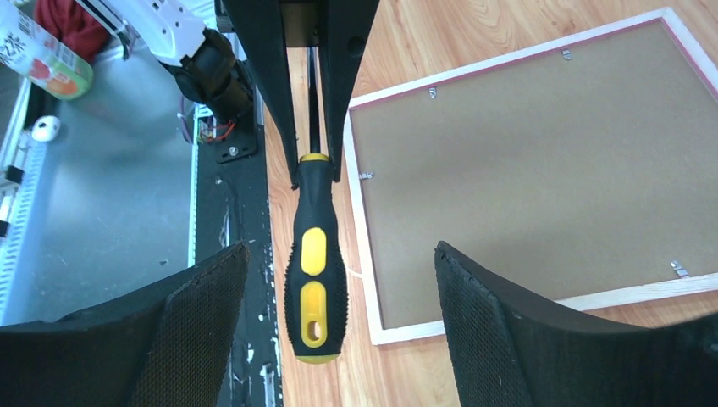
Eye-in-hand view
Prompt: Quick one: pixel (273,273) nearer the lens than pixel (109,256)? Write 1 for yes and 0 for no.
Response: 1

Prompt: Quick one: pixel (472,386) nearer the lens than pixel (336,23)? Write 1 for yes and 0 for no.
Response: 1

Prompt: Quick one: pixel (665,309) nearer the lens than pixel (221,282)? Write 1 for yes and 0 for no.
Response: 0

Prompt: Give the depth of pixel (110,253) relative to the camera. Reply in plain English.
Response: 558 millimetres.

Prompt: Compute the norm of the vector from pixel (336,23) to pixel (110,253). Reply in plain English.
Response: Looks like 578 millimetres.

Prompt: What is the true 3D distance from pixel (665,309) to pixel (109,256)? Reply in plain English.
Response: Somewhere around 709 millimetres.

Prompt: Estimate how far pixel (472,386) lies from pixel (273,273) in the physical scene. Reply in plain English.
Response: I'd say 398 millimetres.

